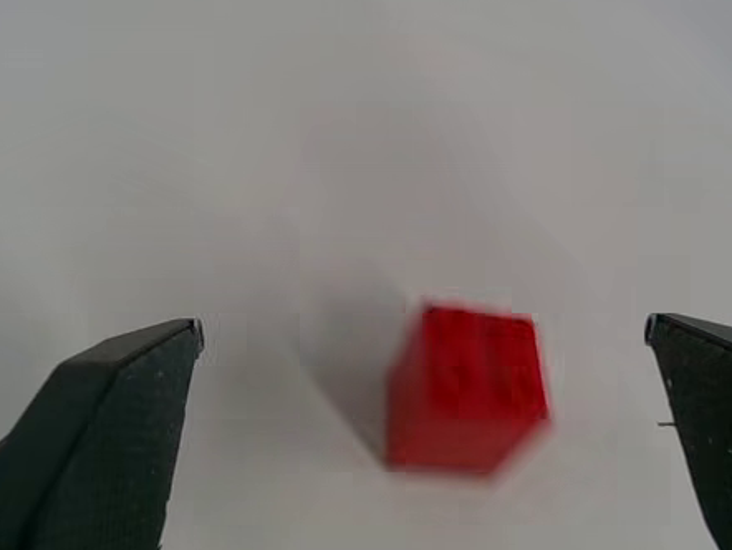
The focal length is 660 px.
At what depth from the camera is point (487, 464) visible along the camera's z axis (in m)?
0.17

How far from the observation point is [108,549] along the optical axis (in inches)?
2.77

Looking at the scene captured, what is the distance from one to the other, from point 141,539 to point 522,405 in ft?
0.32

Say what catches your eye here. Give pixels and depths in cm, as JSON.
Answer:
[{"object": "red cube", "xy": [467, 386], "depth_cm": 15.4}]

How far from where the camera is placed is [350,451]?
0.17 m

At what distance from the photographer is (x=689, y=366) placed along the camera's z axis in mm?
90

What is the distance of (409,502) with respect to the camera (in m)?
0.17

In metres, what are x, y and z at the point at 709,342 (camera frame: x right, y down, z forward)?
(0.046, 0.009, 0.085)

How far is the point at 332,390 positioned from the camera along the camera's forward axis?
0.18 m

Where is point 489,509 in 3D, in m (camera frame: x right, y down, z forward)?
(0.032, 0.060, 0.165)

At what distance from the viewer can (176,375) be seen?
9.4 cm

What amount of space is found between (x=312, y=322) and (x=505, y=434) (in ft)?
0.23

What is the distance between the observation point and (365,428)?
17.8 cm
